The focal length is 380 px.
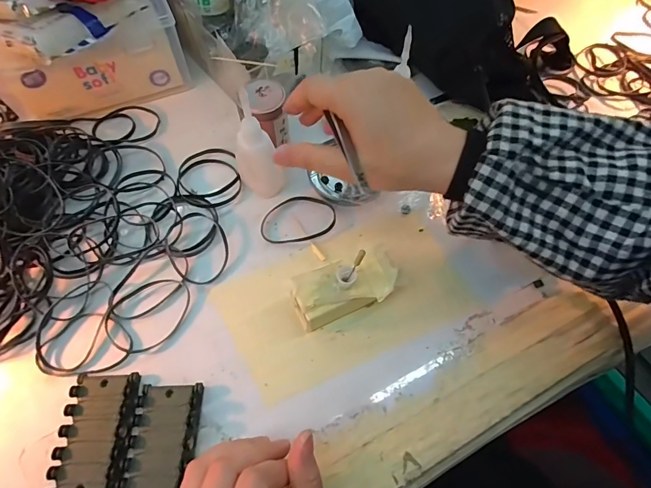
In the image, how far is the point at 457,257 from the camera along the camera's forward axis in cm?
34.6

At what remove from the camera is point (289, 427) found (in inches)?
11.02

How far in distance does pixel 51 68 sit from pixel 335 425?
41.0 centimetres

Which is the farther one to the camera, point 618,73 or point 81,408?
point 618,73

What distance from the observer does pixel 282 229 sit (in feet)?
1.164

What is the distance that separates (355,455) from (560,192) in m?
0.221

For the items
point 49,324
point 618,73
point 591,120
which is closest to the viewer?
point 591,120

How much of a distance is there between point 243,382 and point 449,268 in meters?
0.198

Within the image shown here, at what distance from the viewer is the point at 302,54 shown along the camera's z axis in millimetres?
388

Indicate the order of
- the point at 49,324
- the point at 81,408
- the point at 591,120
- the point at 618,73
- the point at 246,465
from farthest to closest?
the point at 618,73 > the point at 49,324 > the point at 81,408 > the point at 591,120 > the point at 246,465

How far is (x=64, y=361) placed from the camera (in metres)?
0.298

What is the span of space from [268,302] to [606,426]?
1.632 feet

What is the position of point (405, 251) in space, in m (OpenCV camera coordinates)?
(0.072, 0.007, 0.342)

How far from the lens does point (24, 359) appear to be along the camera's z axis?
0.993ft

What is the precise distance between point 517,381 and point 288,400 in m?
0.175

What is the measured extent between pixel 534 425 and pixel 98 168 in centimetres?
74.3

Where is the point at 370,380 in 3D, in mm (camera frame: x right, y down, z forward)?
(35, 105, 297)

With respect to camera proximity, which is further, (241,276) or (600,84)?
(600,84)

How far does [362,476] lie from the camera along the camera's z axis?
26.5 cm

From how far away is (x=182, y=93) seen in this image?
17.15 inches

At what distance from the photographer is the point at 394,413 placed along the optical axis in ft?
0.930

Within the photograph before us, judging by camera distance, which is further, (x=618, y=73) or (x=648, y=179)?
(x=618, y=73)

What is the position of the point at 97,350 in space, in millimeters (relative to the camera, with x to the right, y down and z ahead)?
(-178, 83, 299)
